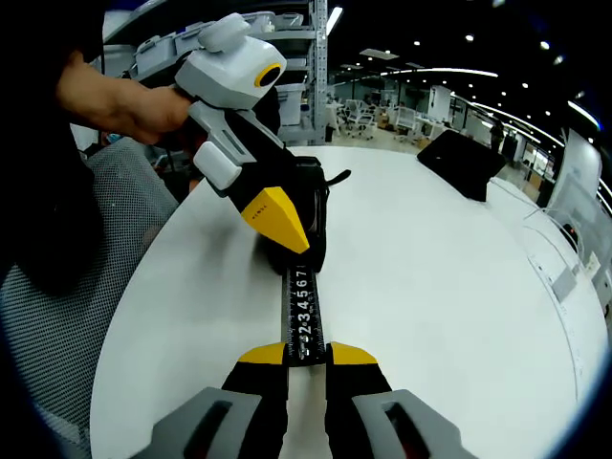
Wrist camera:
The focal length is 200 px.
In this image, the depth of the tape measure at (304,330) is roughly 11.8 centimeters.
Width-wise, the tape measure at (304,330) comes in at 2.1 centimeters.
